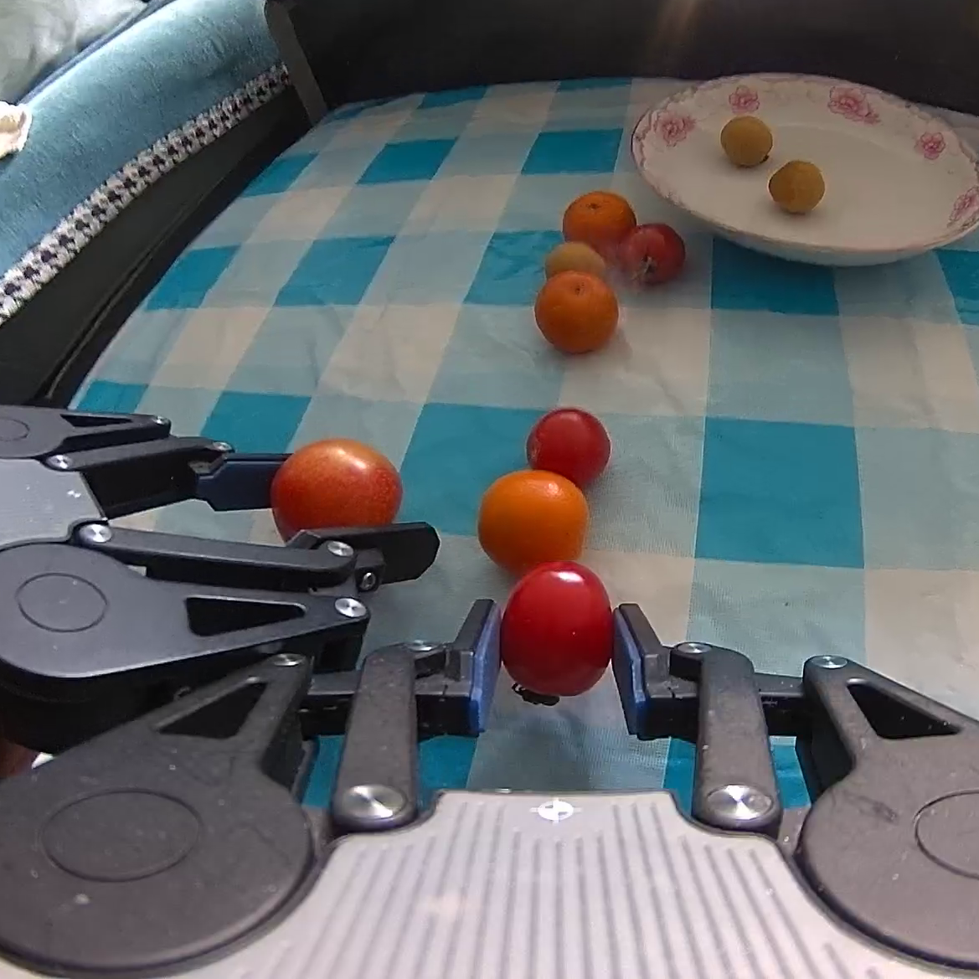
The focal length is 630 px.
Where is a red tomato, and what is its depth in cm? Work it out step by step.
Location: (555, 614)
Edges: (556, 562), (556, 695)
Span in pixels = 695 - 562 = 133 px
Actual span ≈ 3.0 cm
Depth = focal length · actual span / span in pixels = 630 · 3.0 / 133 = 14.2 cm
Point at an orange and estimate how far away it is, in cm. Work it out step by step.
Location: (532, 516)
Edges: (477, 533), (586, 504)
Span in pixels = √((586 - 477)² + (533 - 504)²) = 113 px
Actual span ≈ 3.4 cm
Depth = focal length · actual span / span in pixels = 630 · 3.4 / 113 = 19.0 cm
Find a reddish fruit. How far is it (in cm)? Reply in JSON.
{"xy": [653, 255], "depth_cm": 23.9}
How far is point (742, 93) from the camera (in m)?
0.295
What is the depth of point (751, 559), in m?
0.182
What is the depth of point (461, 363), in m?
0.248
